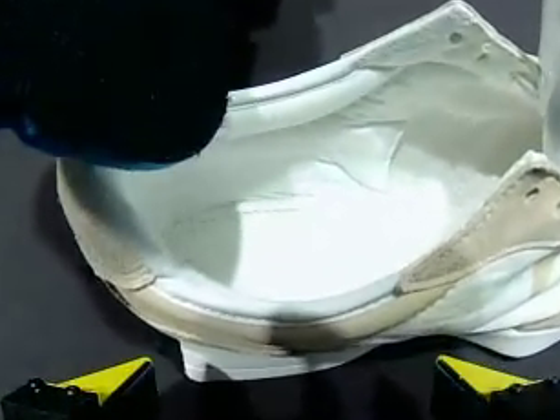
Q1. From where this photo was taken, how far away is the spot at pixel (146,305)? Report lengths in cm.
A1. 9.3

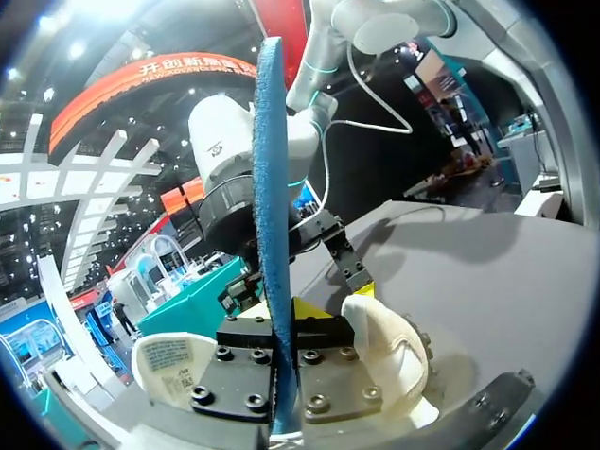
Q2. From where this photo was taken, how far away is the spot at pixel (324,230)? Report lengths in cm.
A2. 17.2

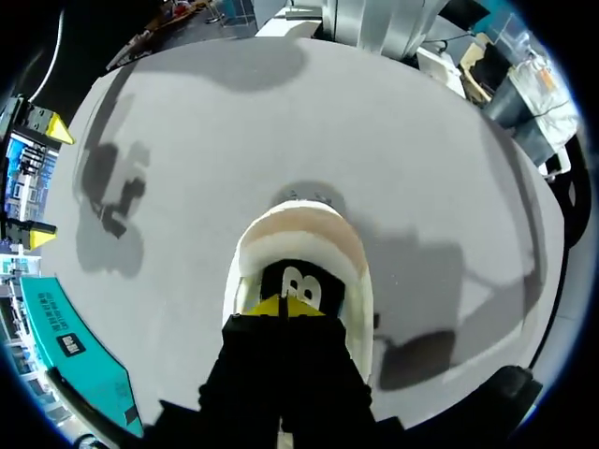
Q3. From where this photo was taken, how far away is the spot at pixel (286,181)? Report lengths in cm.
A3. 18.3

